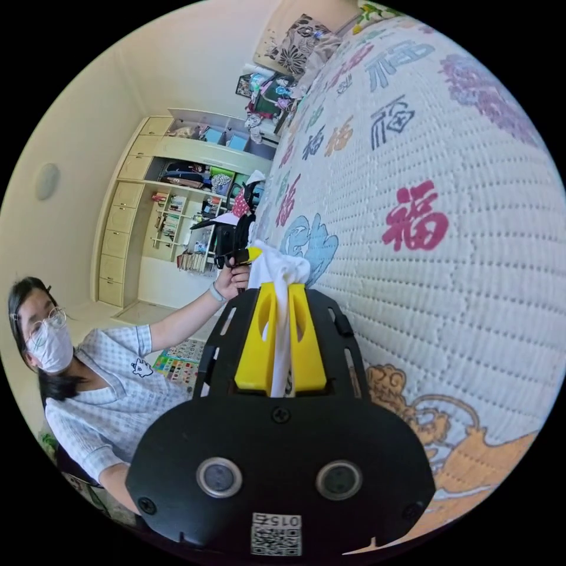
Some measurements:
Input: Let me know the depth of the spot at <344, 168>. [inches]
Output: Close to 5.4 in.
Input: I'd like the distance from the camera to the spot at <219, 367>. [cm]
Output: 6.3 cm from the camera.
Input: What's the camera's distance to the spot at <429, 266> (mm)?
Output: 60 mm.
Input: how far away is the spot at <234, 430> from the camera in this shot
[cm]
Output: It's roughly 3.9 cm from the lens.
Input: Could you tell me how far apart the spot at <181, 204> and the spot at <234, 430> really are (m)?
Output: Roughly 3.014 m in a straight line.
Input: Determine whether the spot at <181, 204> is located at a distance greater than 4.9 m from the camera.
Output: no
